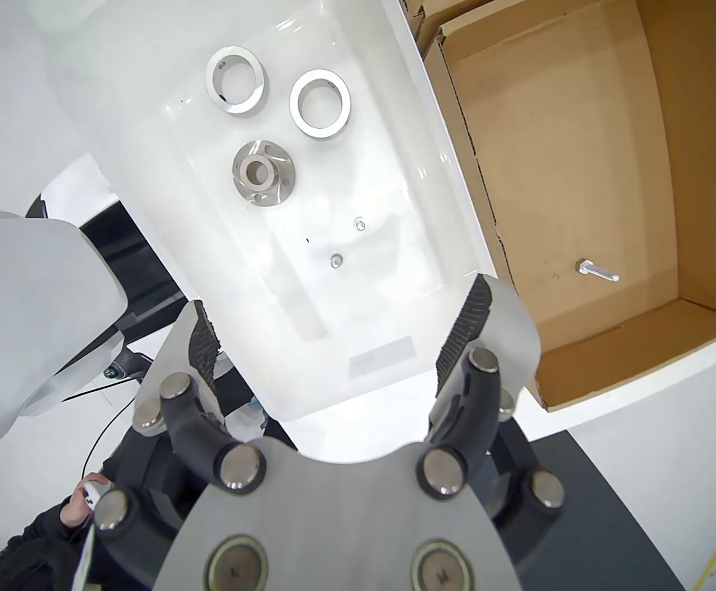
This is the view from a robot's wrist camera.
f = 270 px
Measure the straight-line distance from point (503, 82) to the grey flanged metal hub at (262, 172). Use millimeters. Just about 219 mm.
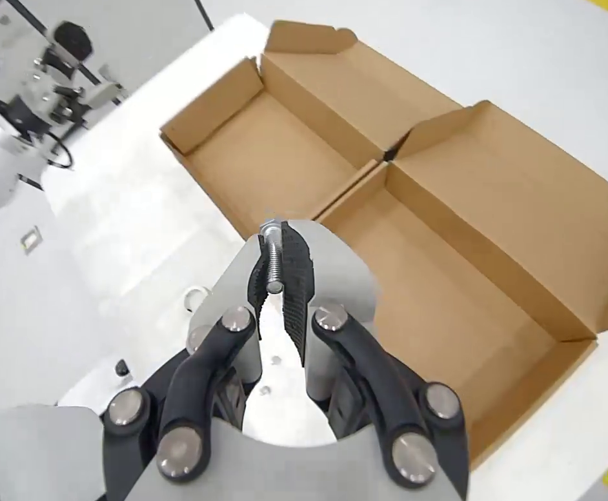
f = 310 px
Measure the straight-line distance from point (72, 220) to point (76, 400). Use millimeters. Just about 581 mm.
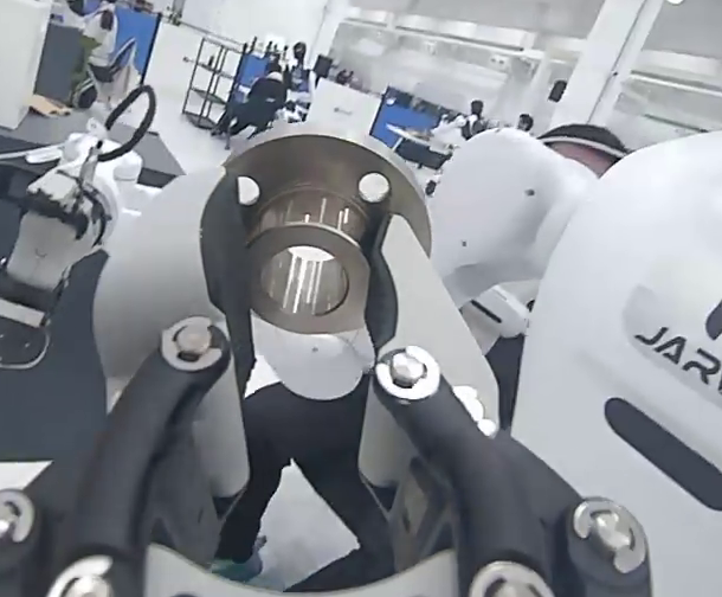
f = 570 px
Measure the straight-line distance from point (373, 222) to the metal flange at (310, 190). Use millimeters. Just about 16 mm.
